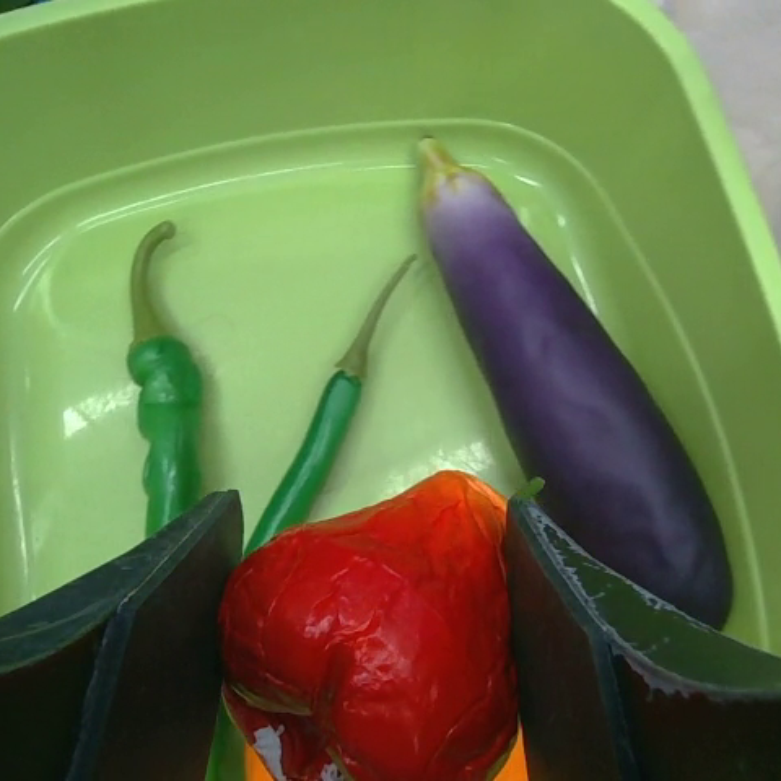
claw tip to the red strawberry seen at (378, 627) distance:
42 millimetres.
